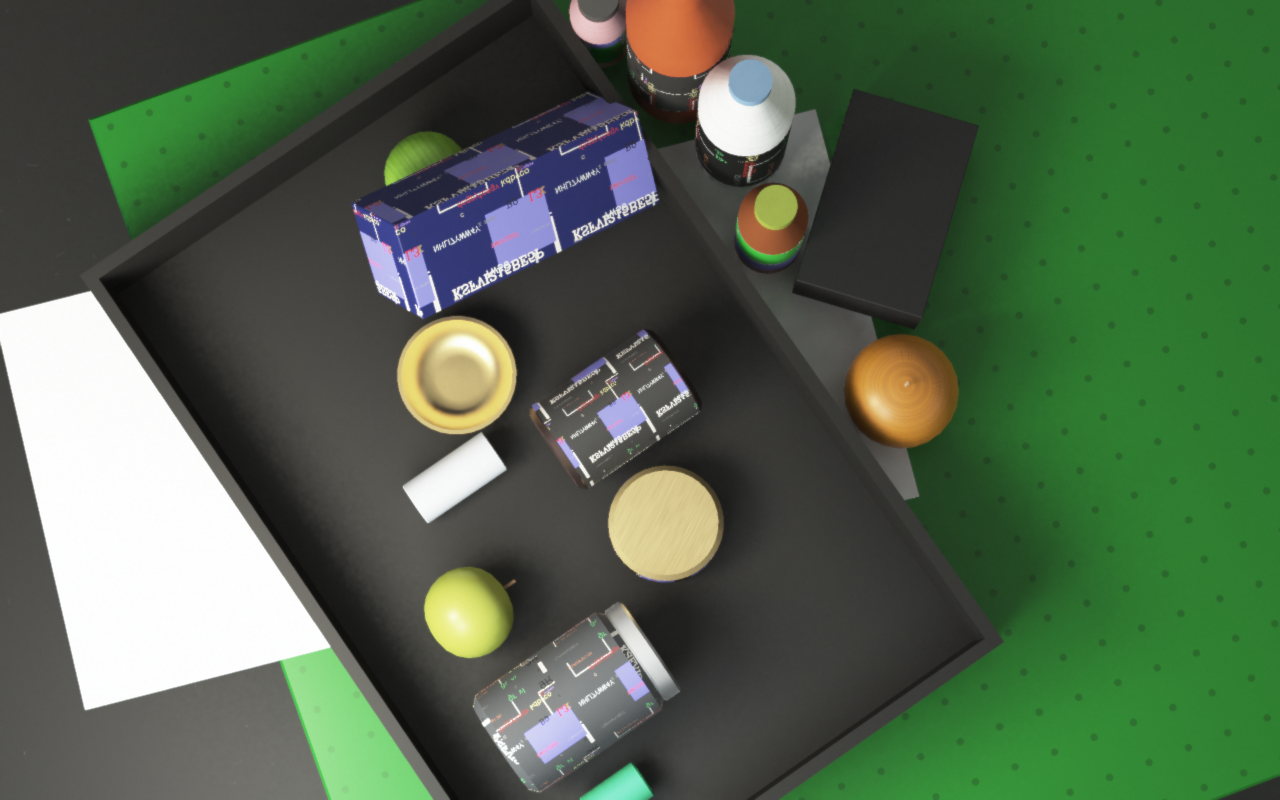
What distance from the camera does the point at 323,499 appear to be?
6.561 feet

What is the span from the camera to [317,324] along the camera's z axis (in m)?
2.015

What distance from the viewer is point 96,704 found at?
1.986 m

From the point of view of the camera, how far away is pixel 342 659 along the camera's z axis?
1.914m

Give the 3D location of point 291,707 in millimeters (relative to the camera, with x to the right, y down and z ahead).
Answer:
(-342, 302, 2619)

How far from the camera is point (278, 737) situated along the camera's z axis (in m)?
2.615

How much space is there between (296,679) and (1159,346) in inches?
27.37

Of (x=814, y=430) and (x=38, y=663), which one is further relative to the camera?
(x=38, y=663)

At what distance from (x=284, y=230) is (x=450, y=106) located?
158 mm

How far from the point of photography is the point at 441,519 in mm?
1998

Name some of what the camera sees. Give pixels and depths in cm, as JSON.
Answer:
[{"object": "jar", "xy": [575, 697], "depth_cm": 189.6}, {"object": "bottle", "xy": [770, 227], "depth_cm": 188.8}]

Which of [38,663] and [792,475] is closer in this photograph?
[792,475]

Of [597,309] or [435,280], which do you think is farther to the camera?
[597,309]

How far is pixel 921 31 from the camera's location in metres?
2.045

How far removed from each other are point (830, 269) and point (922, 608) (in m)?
0.263

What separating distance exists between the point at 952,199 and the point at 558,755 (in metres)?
0.498

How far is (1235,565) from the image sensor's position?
199.7 cm

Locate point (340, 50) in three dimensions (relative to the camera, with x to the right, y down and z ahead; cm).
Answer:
(-23.0, -26.8, 204.5)
